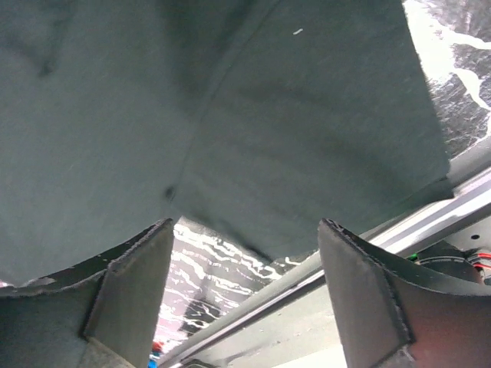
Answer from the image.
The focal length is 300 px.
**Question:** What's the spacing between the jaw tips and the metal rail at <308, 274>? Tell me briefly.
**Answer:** Something like 0.210 m.

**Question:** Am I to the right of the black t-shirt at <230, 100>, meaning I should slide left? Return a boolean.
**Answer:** true

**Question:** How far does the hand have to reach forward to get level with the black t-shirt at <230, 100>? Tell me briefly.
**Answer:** 0.096 m forward.

